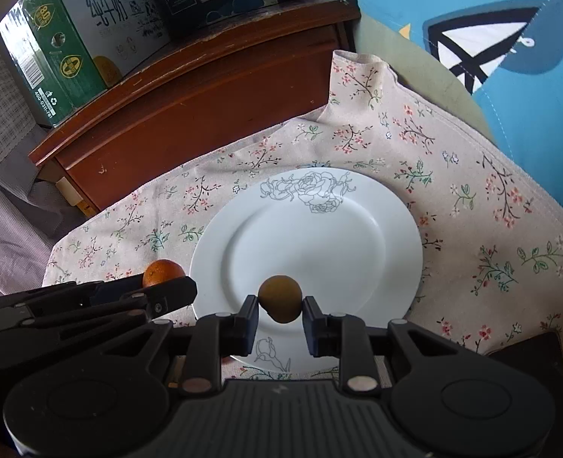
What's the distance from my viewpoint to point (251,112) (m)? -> 0.348
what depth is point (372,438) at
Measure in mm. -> 39
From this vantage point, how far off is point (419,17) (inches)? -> 6.2
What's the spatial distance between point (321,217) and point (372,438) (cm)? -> 22.9
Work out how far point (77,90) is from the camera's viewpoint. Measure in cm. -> 24.5
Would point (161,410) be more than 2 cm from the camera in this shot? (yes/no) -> yes
